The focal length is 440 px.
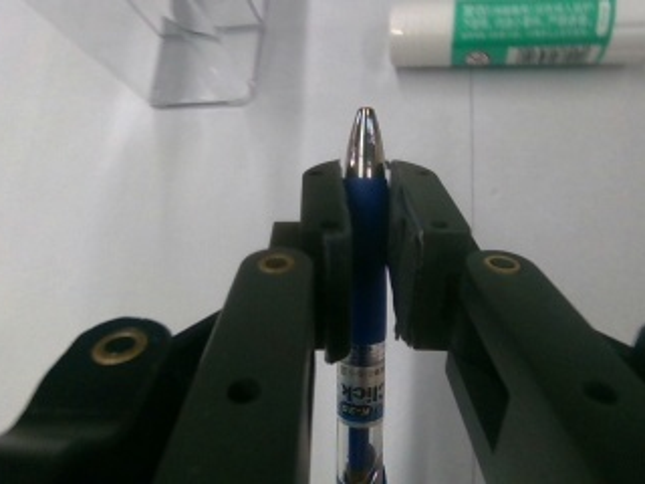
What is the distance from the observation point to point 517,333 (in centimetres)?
6.2

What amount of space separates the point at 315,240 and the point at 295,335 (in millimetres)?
25

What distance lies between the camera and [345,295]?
84 millimetres

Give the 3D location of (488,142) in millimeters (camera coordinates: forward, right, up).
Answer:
(178, 69, 41)

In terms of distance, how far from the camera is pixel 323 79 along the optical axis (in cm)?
20.4

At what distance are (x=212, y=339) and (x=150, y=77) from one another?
0.202 meters

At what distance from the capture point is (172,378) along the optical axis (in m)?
0.064

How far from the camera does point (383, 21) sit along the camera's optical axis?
203 mm

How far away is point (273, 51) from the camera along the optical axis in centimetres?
21.5

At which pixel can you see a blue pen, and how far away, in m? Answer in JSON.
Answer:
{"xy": [367, 251], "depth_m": 0.101}

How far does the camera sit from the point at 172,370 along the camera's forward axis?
64 millimetres

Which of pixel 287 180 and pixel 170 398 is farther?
pixel 287 180

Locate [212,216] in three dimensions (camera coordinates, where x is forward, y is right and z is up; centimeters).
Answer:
(20.2, -5.0, 1.2)

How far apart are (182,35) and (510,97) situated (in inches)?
6.53

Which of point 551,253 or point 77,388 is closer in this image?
point 77,388

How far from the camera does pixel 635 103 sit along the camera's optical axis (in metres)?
0.166

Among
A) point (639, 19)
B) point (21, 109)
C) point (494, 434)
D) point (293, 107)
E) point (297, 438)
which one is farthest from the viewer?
point (21, 109)

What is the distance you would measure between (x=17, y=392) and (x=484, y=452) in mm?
220
